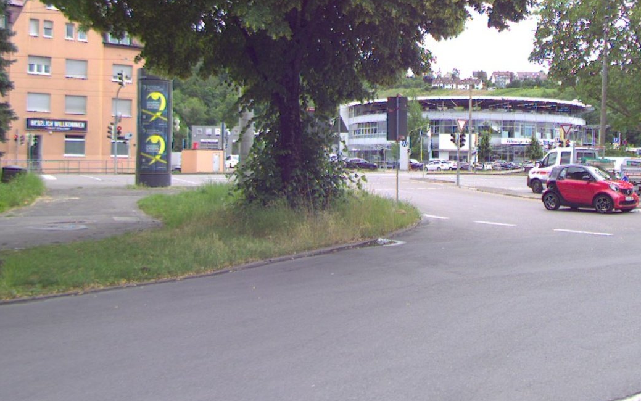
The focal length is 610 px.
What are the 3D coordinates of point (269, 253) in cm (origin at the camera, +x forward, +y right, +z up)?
(1006, -80, -81)

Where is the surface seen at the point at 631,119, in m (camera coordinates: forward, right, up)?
(44.47, 23.82, 5.87)

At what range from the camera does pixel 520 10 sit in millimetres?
10967

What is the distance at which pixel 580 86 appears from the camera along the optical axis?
149 ft

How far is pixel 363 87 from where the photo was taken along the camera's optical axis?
16.6 metres

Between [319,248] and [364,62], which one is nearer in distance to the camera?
[319,248]

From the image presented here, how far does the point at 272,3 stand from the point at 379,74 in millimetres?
5790

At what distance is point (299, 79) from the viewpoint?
16.8 meters

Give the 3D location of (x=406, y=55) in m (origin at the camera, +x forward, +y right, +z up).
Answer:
(15.42, 2.23, 3.62)

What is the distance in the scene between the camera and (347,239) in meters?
11.6

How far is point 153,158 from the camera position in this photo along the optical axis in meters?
25.9

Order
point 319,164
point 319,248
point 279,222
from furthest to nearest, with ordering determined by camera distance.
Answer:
point 319,164
point 279,222
point 319,248

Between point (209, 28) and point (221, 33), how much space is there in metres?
0.32

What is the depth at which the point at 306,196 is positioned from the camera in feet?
44.4

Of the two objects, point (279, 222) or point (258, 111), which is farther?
point (258, 111)

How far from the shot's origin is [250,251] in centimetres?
1004

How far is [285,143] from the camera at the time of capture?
13.8 m

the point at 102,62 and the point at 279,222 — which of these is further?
the point at 102,62

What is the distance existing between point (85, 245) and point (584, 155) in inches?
919

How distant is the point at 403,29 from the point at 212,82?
16.4ft

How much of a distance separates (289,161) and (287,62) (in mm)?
2144

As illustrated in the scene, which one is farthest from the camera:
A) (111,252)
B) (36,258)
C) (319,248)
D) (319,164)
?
(319,164)

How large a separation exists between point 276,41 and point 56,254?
5.82 metres
